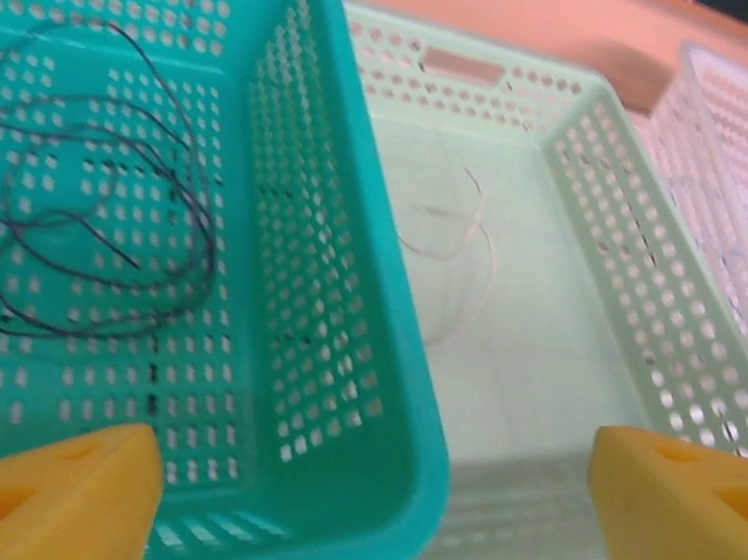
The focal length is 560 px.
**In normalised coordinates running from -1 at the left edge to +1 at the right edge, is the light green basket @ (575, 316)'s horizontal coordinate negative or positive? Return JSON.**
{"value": "positive"}

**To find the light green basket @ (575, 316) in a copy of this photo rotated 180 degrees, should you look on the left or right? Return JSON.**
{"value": "left"}

